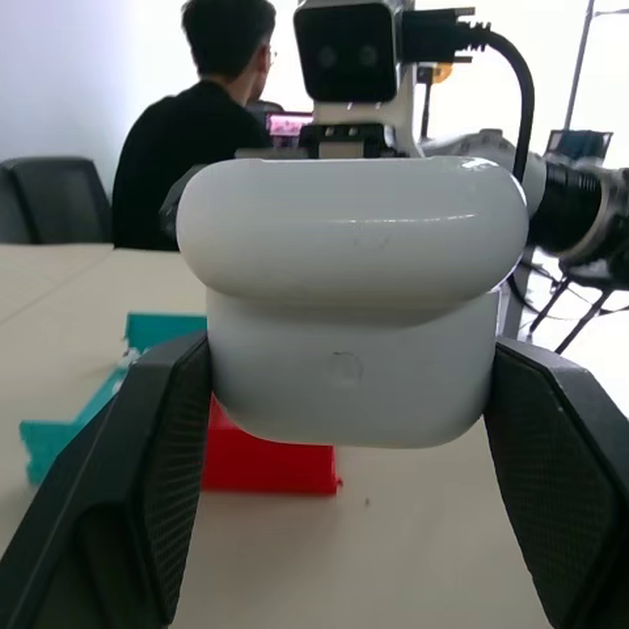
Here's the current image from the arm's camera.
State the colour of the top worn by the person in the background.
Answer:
The person's top is black.
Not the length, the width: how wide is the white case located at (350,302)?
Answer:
4.9 centimeters.
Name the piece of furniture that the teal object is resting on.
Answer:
On the table.
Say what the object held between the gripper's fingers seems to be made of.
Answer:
It seems to be made of smooth, glossy plastic.
